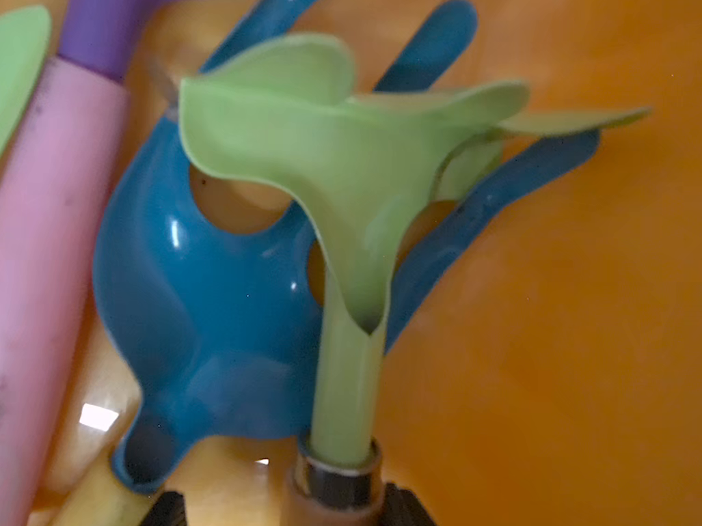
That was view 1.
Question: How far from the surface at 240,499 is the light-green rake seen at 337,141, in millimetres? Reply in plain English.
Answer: From the light-green rake seen at 337,141 to the surface at 240,499 it is 89 mm.

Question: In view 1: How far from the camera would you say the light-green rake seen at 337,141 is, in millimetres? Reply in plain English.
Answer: The distance from the camera to the light-green rake seen at 337,141 is 85 mm.

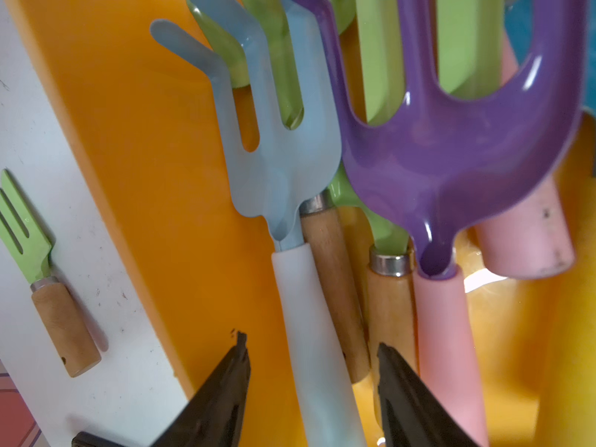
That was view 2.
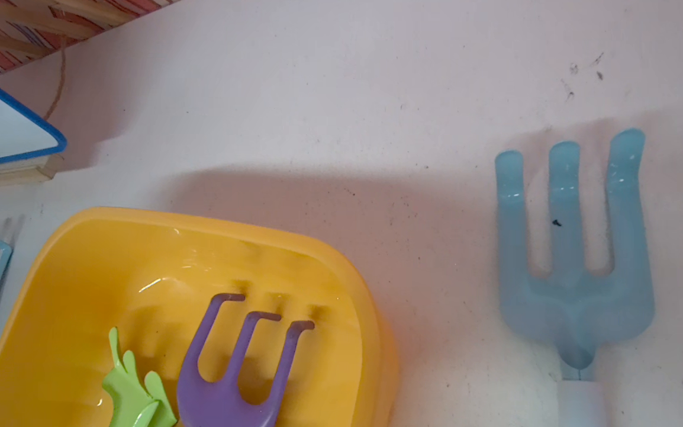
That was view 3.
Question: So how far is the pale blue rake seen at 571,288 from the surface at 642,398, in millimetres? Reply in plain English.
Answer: The distance separating the pale blue rake seen at 571,288 and the surface at 642,398 is roughly 53 mm.

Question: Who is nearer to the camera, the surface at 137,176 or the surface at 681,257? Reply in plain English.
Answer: Of the surface at 681,257 and the surface at 137,176, the one nearer the lens is the surface at 681,257.

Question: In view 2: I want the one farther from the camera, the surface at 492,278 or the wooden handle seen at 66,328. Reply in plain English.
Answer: Of the surface at 492,278 and the wooden handle seen at 66,328, the more distant from the viewpoint is the wooden handle seen at 66,328.

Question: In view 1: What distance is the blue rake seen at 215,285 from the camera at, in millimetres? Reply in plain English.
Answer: The estimated depth of the blue rake seen at 215,285 from the camera is 99 mm.

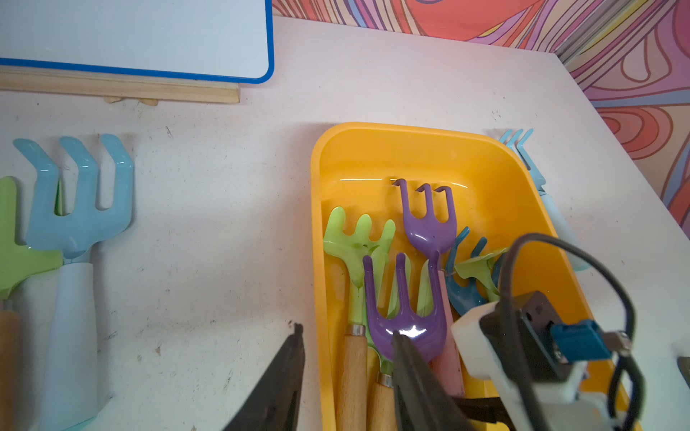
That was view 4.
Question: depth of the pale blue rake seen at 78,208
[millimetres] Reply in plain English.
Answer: In camera coordinates, the pale blue rake seen at 78,208 has a depth of 202 mm.

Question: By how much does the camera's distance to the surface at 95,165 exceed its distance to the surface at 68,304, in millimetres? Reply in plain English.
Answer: The depth offset of the surface at 95,165 relative to the surface at 68,304 is 50 mm.

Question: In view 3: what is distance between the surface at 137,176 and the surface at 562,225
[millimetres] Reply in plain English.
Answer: The vector from the surface at 137,176 to the surface at 562,225 has a length of 343 mm.

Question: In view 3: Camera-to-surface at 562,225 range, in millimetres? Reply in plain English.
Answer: The estimated depth of the surface at 562,225 from the camera is 196 mm.

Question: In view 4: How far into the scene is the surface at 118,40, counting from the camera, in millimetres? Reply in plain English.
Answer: Seen from the camera, the surface at 118,40 lies at a depth of 204 mm.

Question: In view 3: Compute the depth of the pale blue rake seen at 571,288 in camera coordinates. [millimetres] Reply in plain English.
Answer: The pale blue rake seen at 571,288 is at a depth of 179 mm.

